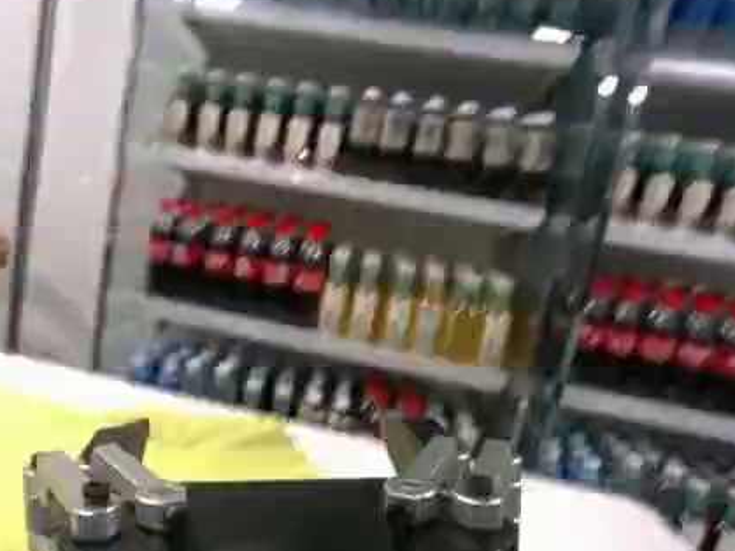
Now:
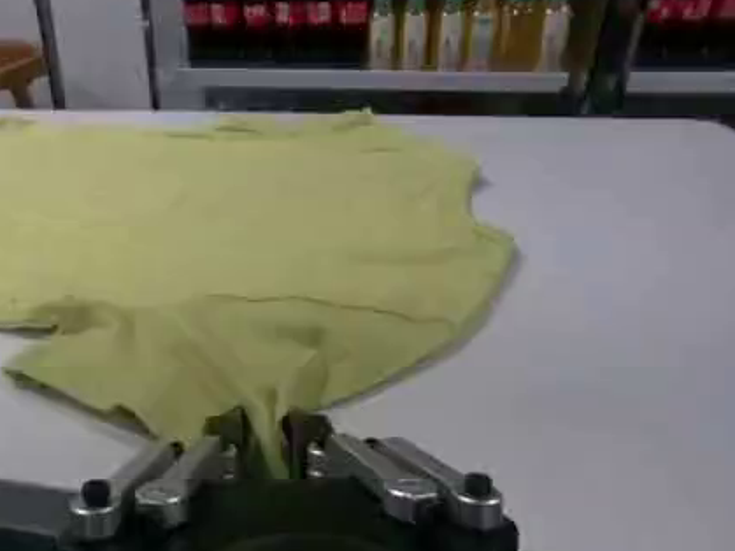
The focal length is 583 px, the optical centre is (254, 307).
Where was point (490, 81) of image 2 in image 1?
[433, 367]
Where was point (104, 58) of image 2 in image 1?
[75, 260]
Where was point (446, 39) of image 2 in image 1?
[393, 321]
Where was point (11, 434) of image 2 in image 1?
out of view
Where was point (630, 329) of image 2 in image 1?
out of view
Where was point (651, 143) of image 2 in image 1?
[578, 541]
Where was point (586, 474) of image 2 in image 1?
out of view
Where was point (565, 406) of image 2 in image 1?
out of view
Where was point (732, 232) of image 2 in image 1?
out of view
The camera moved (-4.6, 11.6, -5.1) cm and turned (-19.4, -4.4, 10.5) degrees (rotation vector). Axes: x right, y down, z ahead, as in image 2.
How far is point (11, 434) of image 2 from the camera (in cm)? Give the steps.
Match in image 1: out of view, so can't triangulate
Depth ≈ 22.6 cm
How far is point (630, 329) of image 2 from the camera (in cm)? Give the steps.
Match in image 1: out of view, so can't triangulate
Depth ≈ 27.1 cm
